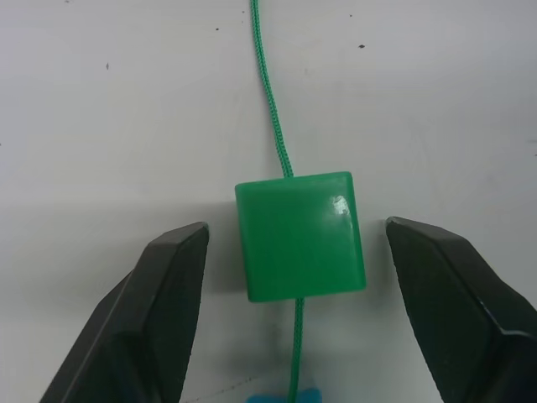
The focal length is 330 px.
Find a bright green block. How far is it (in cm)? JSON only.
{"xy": [297, 222], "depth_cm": 8.1}
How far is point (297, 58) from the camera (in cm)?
10.6
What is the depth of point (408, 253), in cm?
8.1
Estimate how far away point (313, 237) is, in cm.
8.1
